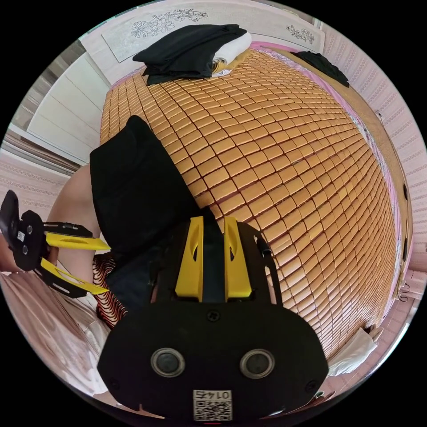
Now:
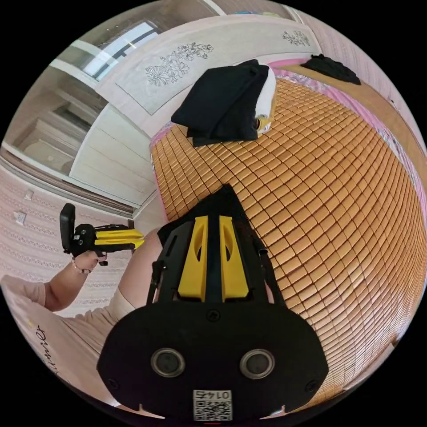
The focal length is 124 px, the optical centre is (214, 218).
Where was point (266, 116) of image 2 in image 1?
[225, 61]
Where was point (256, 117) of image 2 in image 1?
[214, 59]
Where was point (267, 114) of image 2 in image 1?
[227, 61]
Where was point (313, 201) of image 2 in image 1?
[258, 134]
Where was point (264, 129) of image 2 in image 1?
[221, 73]
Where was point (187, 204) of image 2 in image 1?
hidden
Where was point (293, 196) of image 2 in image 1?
[235, 125]
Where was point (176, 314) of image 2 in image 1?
on the gripper
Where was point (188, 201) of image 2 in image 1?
hidden
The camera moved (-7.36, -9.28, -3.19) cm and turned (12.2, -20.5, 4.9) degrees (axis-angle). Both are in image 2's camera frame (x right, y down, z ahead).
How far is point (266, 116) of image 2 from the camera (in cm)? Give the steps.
Match in image 1: (225, 61)
Lens distortion: too large to triangulate
Estimated depth ≈ 26.2 cm
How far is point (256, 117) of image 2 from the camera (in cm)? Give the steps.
Match in image 1: (214, 59)
Lens distortion: too large to triangulate
Estimated depth ≈ 26.0 cm
